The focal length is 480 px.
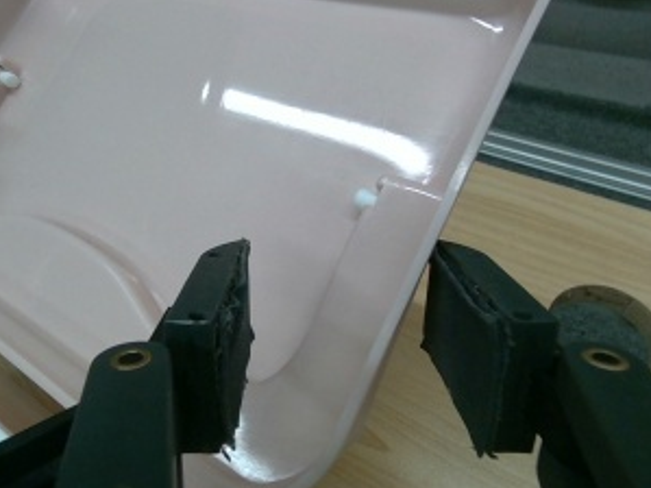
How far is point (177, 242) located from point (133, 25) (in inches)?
4.07

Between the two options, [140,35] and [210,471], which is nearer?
[210,471]

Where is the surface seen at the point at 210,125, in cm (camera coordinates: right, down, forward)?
(-4.0, -4.1, 16.2)

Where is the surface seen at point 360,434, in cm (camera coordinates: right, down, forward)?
(1.6, 8.7, 21.6)

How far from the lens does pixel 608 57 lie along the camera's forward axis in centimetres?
128.3

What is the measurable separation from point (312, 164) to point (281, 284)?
36 millimetres

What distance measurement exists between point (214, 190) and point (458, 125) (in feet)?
0.247

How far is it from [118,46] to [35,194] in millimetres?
68

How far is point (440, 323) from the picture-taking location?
0.301 feet

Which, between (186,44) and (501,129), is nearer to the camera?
(186,44)

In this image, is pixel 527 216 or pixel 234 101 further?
pixel 527 216

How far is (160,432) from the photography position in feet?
0.174

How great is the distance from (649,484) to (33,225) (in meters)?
0.181

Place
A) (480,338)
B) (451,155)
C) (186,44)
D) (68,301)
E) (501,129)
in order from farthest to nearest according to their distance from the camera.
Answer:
(501,129) > (186,44) > (68,301) > (451,155) > (480,338)

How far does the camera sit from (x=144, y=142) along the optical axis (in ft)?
0.550

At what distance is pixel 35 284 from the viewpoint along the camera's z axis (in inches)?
6.17

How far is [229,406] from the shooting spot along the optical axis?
7.4cm

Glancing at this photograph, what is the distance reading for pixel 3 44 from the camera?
0.193 metres

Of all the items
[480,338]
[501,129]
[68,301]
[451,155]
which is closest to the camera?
[480,338]

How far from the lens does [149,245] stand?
155mm

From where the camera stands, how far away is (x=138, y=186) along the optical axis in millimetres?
163

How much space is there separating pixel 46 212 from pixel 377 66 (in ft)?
0.417

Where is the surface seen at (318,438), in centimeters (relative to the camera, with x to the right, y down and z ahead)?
(-0.1, 3.9, 9.4)
